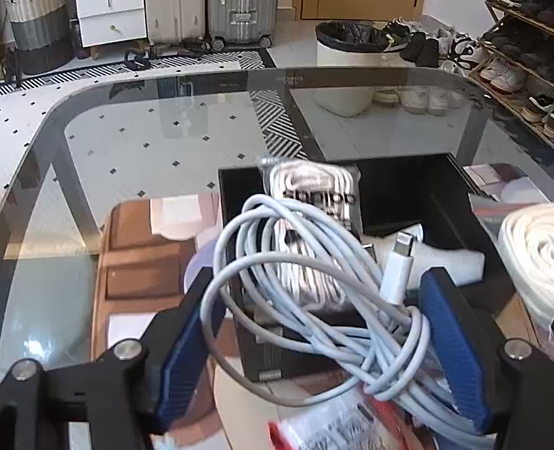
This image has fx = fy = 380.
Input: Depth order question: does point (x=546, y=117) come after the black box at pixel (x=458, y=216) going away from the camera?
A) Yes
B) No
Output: A
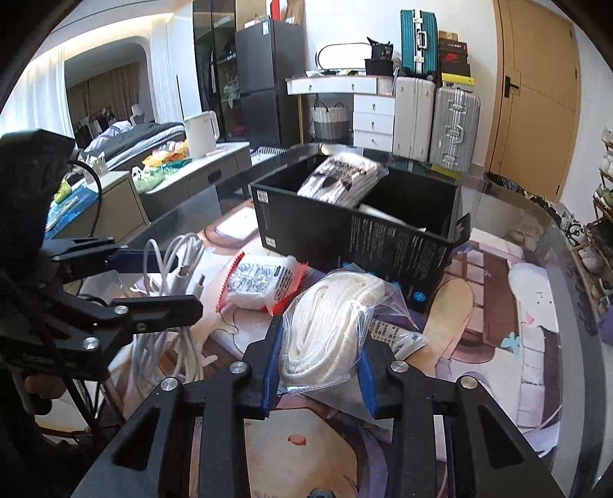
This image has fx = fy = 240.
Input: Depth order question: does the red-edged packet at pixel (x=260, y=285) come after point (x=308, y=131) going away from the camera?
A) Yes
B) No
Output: B
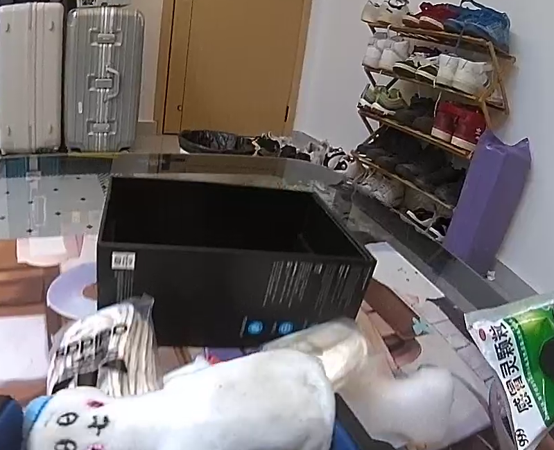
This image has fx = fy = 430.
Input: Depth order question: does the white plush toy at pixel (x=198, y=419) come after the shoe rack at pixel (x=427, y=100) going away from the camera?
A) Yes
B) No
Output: B
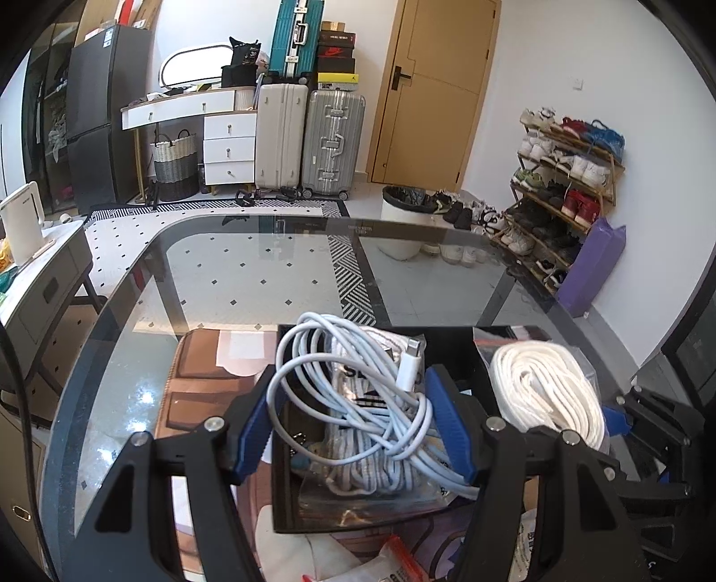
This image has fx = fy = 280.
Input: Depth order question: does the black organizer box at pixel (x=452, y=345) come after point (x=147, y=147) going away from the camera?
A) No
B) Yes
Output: A
